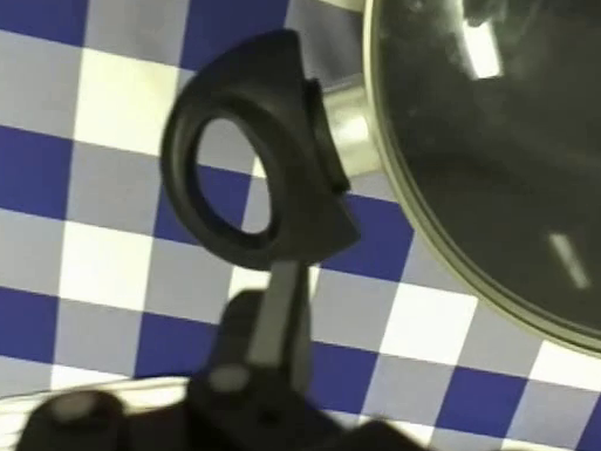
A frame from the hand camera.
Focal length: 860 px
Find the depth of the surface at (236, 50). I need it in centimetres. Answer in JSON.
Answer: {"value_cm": 27.3}
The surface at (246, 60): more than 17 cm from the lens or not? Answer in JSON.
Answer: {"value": true}
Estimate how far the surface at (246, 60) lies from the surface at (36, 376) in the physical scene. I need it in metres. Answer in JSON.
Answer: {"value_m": 0.265}
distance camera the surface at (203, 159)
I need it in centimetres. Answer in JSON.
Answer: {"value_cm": 39.6}
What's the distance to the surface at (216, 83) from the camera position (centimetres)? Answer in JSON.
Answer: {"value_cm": 27.1}
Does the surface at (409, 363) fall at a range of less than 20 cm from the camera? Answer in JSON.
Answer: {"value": false}
